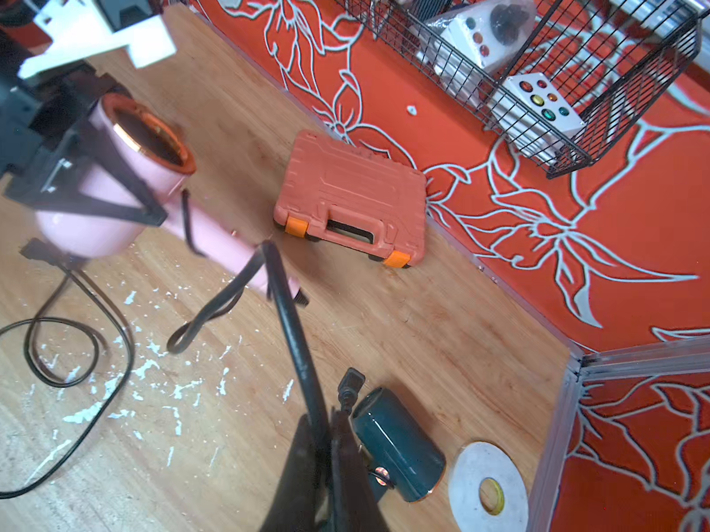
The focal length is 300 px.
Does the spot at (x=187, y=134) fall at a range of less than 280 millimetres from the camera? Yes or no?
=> No
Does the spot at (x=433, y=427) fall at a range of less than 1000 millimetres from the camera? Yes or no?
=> Yes
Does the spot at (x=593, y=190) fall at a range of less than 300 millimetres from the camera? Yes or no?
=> No
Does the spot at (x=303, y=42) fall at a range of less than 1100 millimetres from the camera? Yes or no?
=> Yes
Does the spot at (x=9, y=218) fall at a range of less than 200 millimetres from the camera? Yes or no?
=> No
